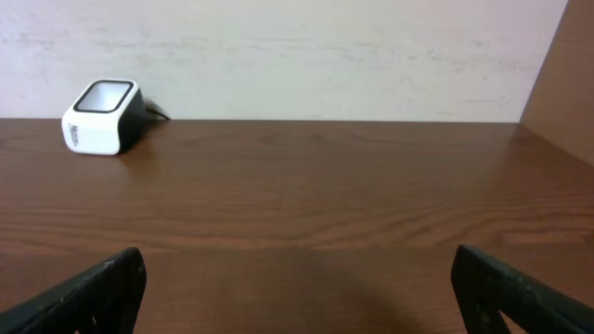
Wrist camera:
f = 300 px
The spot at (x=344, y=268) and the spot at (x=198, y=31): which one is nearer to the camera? The spot at (x=344, y=268)
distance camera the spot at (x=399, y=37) 539 millimeters
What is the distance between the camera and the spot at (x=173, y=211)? 361 millimeters
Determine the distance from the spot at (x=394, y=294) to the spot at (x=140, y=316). 222 millimeters
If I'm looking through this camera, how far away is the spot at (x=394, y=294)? 274 millimeters
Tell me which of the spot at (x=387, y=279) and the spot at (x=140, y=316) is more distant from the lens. The spot at (x=387, y=279)
